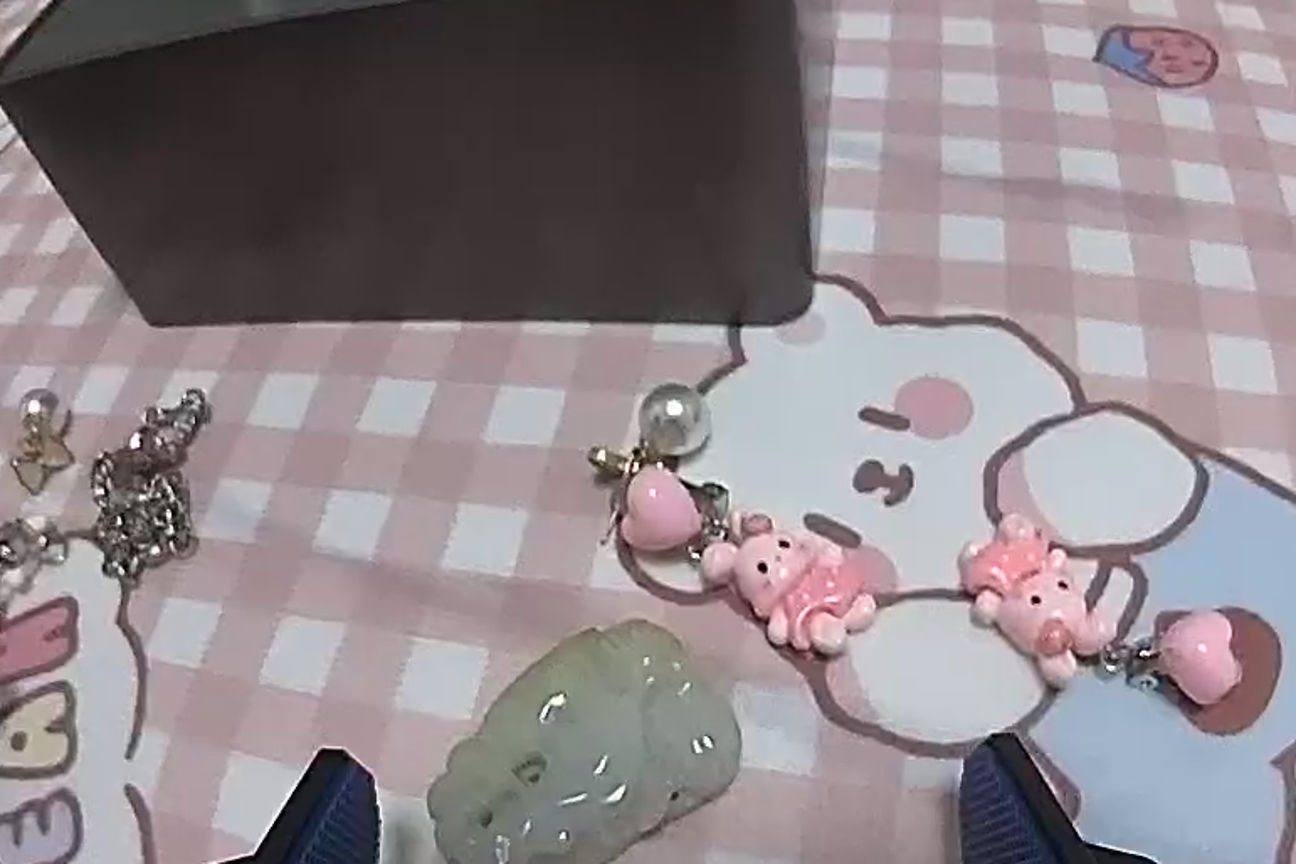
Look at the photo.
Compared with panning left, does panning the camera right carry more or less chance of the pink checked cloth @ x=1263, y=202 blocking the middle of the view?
more
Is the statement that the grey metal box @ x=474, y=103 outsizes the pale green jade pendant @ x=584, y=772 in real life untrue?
no
